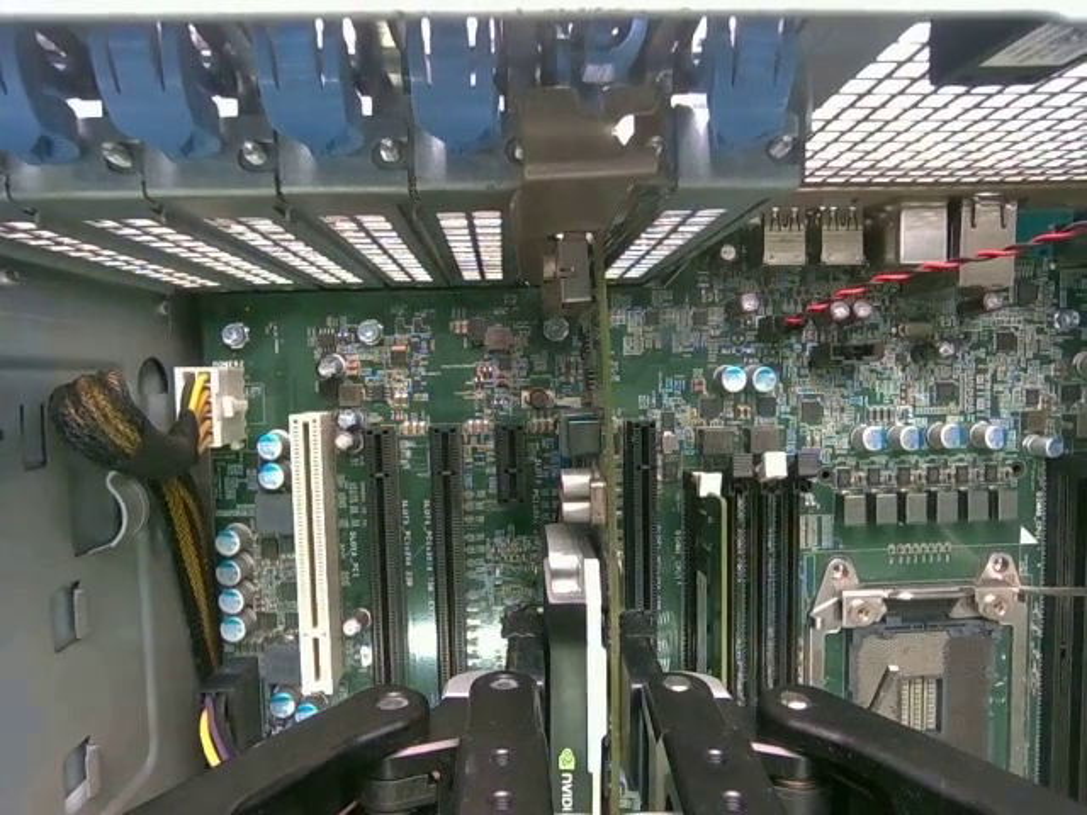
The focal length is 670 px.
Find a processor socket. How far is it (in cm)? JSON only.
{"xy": [918, 654], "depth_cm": 22.2}
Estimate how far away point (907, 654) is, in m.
0.222
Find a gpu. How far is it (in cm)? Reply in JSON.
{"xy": [573, 593], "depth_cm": 12.8}
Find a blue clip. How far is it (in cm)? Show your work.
Location: (452, 77)
Edges: (411, 88), (493, 81)
Size in pixels = √((493 − 411)² + (88 − 81)²) = 82 px
Actual size ≈ 1.1 cm
Distance = focal length × actual size / size in pixels = 670 × 1.1 / 82 = 9.0 cm
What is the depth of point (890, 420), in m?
0.219
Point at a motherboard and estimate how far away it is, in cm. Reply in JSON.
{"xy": [459, 357], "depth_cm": 21.2}
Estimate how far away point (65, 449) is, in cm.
15.3
